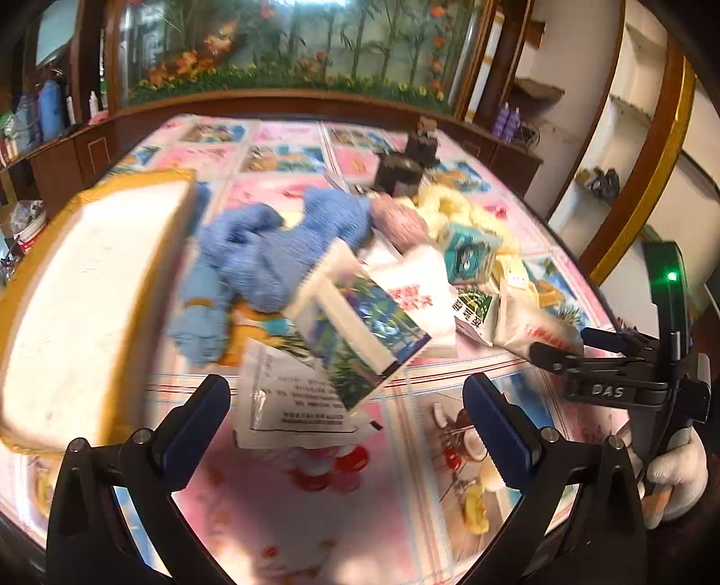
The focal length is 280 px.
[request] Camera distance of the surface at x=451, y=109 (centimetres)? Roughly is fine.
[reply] 117 centimeters
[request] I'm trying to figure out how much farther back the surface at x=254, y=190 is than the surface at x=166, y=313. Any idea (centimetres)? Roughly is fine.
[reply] 13 centimeters
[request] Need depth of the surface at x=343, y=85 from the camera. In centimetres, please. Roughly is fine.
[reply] 105 centimeters
